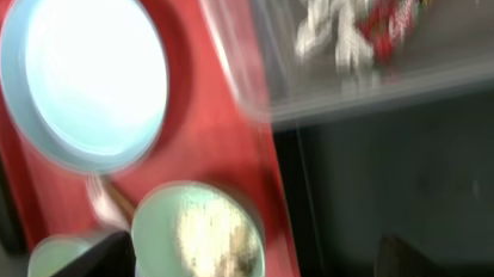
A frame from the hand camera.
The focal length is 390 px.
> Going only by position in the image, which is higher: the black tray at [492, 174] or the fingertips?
The black tray at [492, 174] is higher in the image.
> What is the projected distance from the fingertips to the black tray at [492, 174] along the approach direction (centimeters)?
In the pointing direction, the distance still to close between the jaws and the black tray at [492, 174] is 16.4 cm.
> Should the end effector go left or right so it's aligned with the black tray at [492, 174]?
Relative to the gripper, the black tray at [492, 174] is on the right.
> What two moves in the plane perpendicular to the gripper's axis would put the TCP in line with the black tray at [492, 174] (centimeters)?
To center the black tray at [492, 174] on the tool axis, the gripper moves 17.3 cm to the right and 9.0 cm down.
